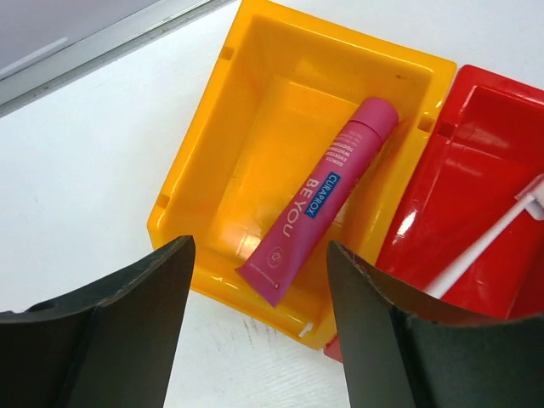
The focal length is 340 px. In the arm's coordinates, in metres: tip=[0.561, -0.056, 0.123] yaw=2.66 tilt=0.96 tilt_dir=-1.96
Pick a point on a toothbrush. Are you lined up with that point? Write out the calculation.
Toothbrush: pixel (529, 199)
Where the gripper would land if lowered straight down: (279, 241)
Error right in the image ≈ 0.161 m
Error up in the image ≈ 0.029 m
Image right, in the arm's axes = (cos(yaw), sin(yaw)) = (cos(2.66), sin(2.66)) = (-0.886, 0.463)
Image up, in the arm's axes = (-sin(yaw), cos(yaw)) = (-0.463, -0.886)
Move = error right × image right + error up × image up = 0.161 × (-0.886, 0.463) + 0.029 × (-0.463, -0.886) = (-0.156, 0.049) m
Goal = tip + move = (0.561, -0.056) + (-0.156, 0.049) = (0.405, -0.007) m
Length of the move = √((-0.156)² + 0.049²) = 0.164 m
Lined up (within 0.02 m)? 0.164 ≥ 0.02, so no
